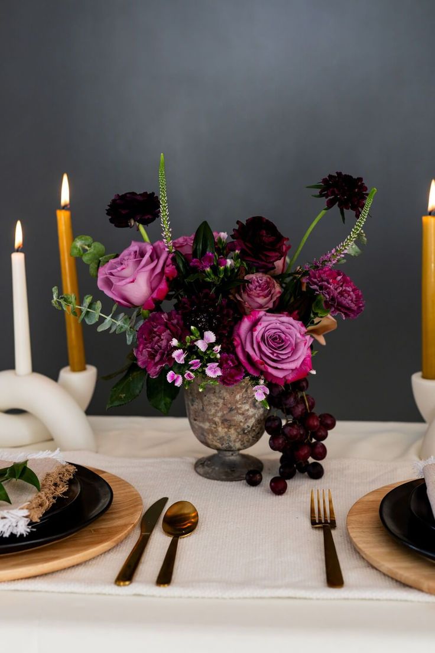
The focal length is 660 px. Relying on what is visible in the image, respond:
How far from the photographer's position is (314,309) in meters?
0.80

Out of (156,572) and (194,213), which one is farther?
(194,213)

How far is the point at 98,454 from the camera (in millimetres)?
942

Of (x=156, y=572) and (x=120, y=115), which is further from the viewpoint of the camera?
(x=120, y=115)

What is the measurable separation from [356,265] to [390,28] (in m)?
0.69

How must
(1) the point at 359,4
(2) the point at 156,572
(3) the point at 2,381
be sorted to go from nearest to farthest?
(2) the point at 156,572 → (3) the point at 2,381 → (1) the point at 359,4

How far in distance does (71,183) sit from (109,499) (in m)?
1.50

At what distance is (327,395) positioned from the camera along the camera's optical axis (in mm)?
2104

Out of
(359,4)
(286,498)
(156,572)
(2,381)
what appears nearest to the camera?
(156,572)

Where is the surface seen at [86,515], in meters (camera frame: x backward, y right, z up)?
(-0.66, -0.13, -0.19)

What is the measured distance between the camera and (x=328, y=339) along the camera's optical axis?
2.07 m

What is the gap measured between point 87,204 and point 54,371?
545mm

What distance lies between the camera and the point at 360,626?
538mm

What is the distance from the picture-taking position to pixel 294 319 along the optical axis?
0.78 meters

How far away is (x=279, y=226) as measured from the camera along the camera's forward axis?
2.03 metres

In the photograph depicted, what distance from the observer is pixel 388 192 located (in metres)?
1.96

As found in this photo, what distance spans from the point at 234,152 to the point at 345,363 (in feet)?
2.42

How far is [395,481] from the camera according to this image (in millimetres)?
836

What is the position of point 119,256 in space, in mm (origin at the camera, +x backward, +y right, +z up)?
(-817, -122, 87)

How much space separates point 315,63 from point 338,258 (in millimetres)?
1308

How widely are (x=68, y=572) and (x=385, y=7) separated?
5.97ft

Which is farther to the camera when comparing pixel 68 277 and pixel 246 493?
pixel 68 277

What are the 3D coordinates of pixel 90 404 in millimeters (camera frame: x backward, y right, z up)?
(-2143, -412, -252)
